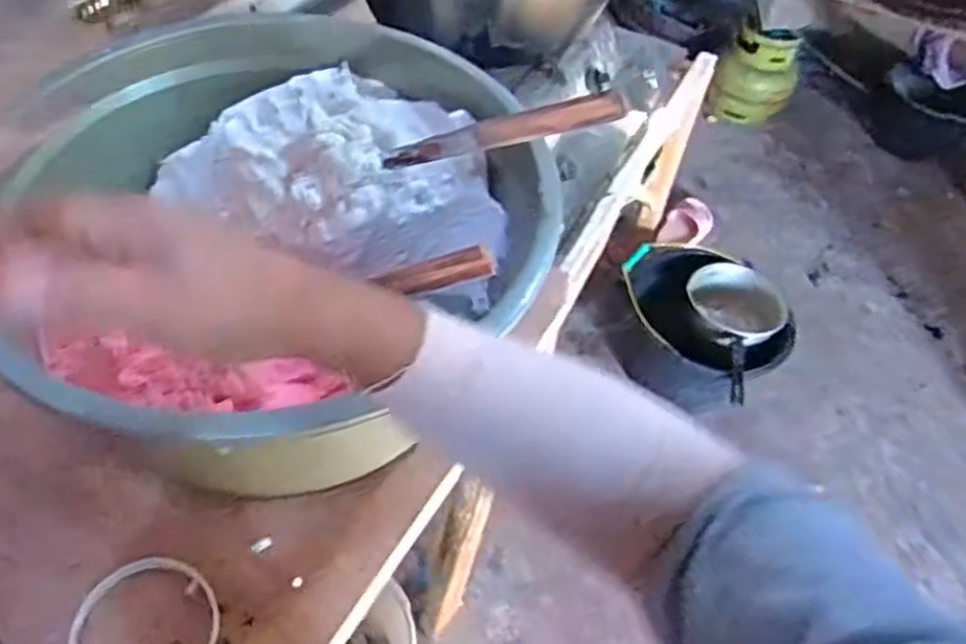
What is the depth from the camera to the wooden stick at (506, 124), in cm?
56.6
